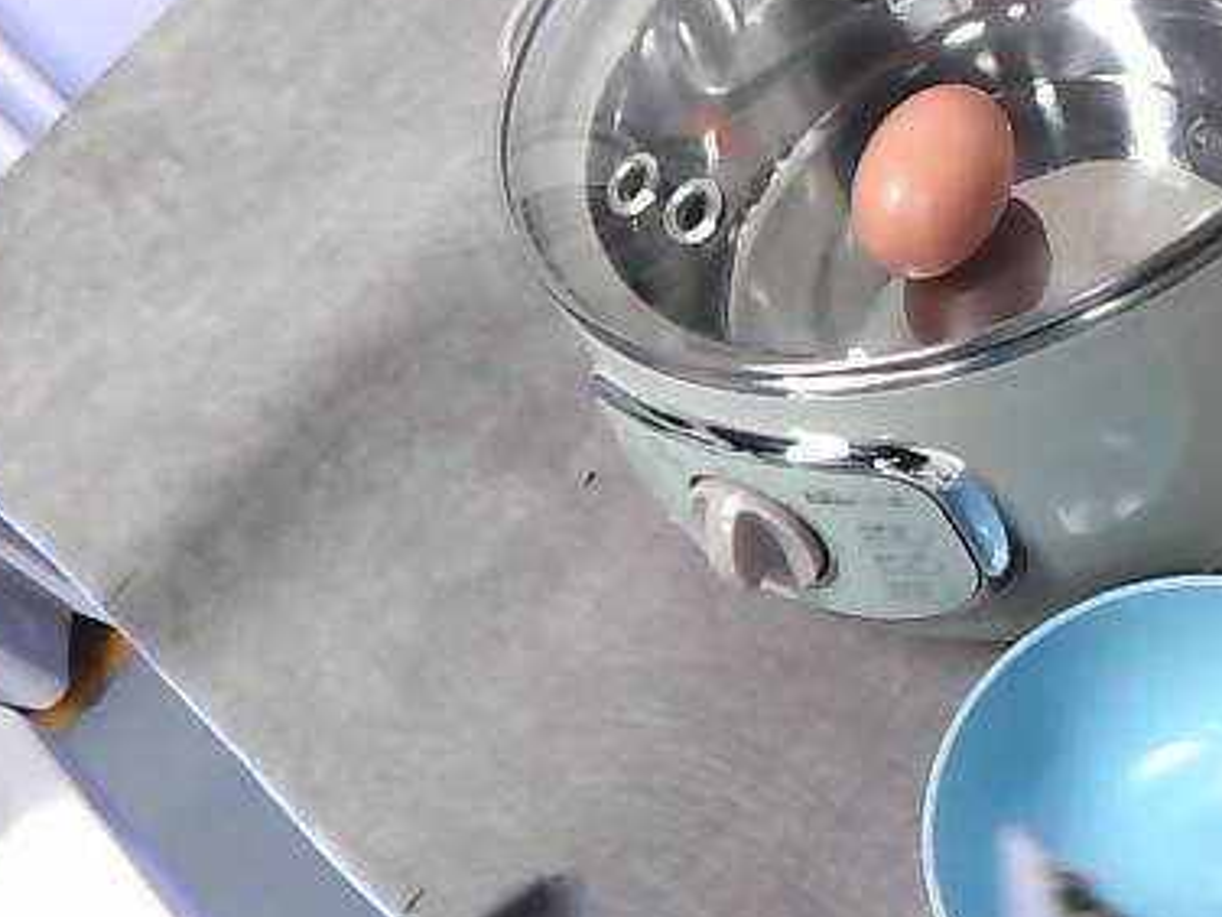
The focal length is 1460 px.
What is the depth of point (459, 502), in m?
0.54
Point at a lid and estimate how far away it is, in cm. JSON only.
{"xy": [1178, 14], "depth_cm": 42.2}
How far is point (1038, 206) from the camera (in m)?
0.46
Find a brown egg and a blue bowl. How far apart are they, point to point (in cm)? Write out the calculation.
Brown egg: pixel (937, 160), depth ≈ 40.1 cm
Blue bowl: pixel (1220, 746), depth ≈ 36.7 cm
Gap in the image plane ≈ 17.1 cm
Depth gap = 40.1 - 36.7 = 3.4 cm
Distance = √(gap in the image plane² + depth gap²) = √(17.1² + 3.4²) = 17.4 cm
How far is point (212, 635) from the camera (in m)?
0.55
